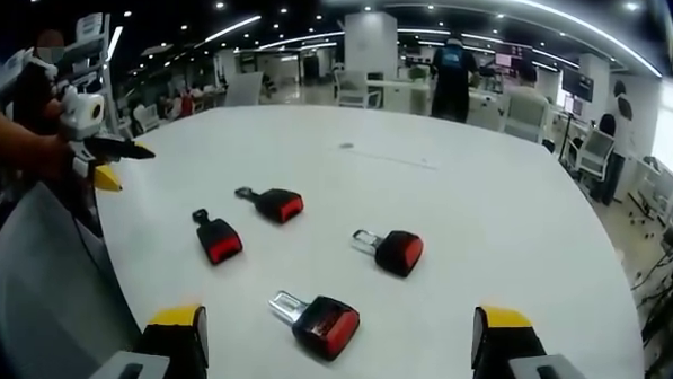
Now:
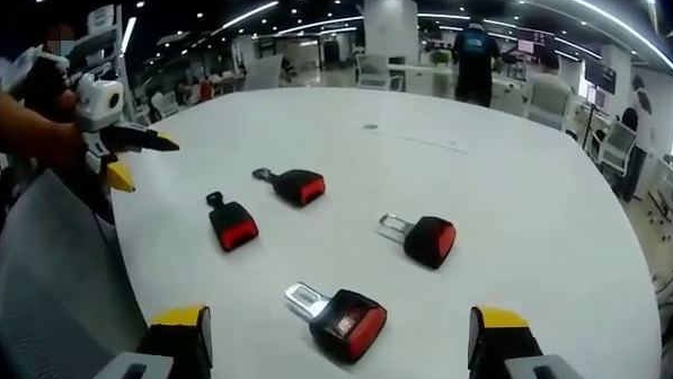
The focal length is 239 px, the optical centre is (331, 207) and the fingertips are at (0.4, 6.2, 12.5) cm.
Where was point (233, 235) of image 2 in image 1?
[220, 249]
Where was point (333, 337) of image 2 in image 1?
[313, 337]
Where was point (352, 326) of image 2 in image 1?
[329, 326]
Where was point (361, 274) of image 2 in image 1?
[336, 283]
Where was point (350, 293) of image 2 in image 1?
[326, 299]
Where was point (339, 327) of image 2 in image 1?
[318, 328]
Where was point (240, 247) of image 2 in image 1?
[226, 261]
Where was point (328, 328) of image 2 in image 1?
[308, 329]
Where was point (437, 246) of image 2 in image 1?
[404, 257]
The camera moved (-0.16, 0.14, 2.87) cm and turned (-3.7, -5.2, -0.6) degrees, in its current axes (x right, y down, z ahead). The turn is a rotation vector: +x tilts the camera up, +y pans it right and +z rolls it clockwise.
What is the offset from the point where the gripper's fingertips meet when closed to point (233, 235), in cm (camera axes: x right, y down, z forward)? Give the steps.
Same point in image 1: (220, 249)
Lens distortion: too large to triangulate
Estimated depth: about 27.0 cm
Right of the camera: about -11.8 cm
Down from the camera: about 3.4 cm
From the fingertips = (right, down, depth) - fingertips = (-11.8, 3.4, 27.0) - (0.4, 6.2, 12.5) = (-12.2, -2.8, 14.5) cm
Would the fingertips close on that exact spot? no
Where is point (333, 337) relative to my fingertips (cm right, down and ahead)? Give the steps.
Same point in image 1: (313, 337)
Lens distortion: too large to triangulate
Estimated depth: about 15.8 cm
Right of the camera: about 0.1 cm
Down from the camera: about 9.7 cm
From the fingertips = (right, down, depth) - fingertips = (0.1, 9.7, 15.8) - (0.4, 6.2, 12.5) = (-0.3, 3.5, 3.3) cm
Would the fingertips close on that exact spot? no
